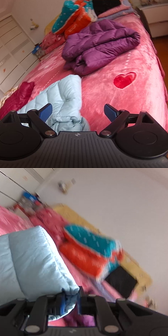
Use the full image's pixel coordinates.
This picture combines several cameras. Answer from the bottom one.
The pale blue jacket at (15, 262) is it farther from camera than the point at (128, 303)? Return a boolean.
True
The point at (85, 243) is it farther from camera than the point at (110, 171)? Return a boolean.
False
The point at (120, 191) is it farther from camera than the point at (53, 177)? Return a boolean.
False
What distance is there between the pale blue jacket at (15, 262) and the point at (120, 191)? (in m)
2.22 meters.
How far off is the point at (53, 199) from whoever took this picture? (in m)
2.26 meters.
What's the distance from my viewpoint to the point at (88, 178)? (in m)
2.18 meters.
